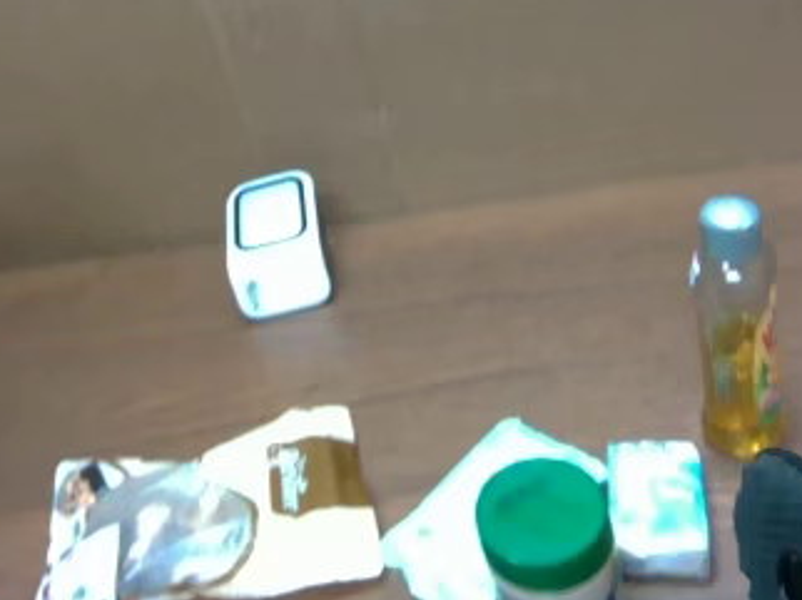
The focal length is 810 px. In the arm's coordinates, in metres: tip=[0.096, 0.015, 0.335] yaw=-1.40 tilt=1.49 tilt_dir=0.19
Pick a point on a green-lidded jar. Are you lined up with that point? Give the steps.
Green-lidded jar: at (544, 529)
Going straight down, the gripper lands: below the image
Gap right in the image ≈ 0.020 m
Gap up in the image ≈ 0.191 m
Image right, in the arm's axes = (cos(yaw), sin(yaw)) = (cos(-1.40), sin(-1.40)) = (0.170, -0.985)
Image up, in the arm's axes = (-sin(yaw), cos(yaw)) = (0.985, 0.170)
Move = gap right * image right + gap up * image up = 0.020 * (0.170, -0.985) + 0.191 * (0.985, 0.170) = (0.192, 0.013) m
Target = tip + move = (0.096, 0.015) + (0.192, 0.013) = (0.288, 0.028) m
Distance to move = sqrt(0.192^2 + 0.013^2) = 0.192 m
Lined up (within 0.02 m)? 0.192 >= 0.02, so no
